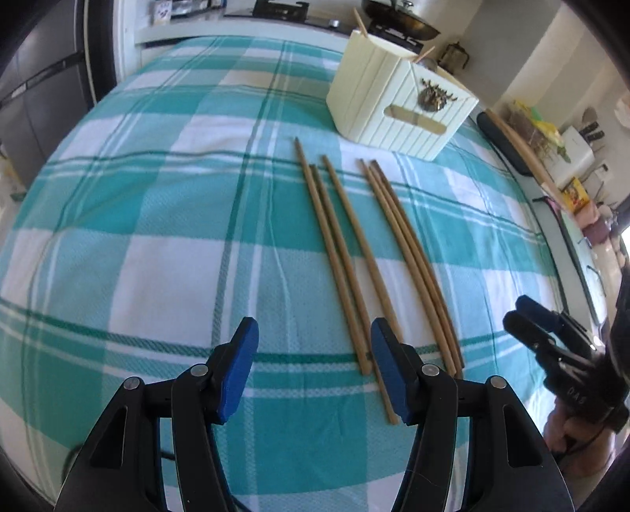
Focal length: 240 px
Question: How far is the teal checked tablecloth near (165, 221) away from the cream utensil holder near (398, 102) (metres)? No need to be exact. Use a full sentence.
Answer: Measured in 3D, the distance from the teal checked tablecloth near (165, 221) to the cream utensil holder near (398, 102) is 0.26 metres.

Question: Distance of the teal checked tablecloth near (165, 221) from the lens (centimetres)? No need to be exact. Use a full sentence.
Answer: Looking through the camera, the teal checked tablecloth near (165, 221) is about 16 centimetres away.

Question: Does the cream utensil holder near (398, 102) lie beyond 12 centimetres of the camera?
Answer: yes

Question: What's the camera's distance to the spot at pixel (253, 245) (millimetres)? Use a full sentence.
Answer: From the lens, the spot at pixel (253, 245) is about 172 millimetres away.

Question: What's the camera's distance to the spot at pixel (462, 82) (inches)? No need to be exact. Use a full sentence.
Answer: The spot at pixel (462, 82) has a depth from the camera of 29 inches.

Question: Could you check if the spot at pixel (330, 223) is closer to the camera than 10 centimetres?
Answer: no

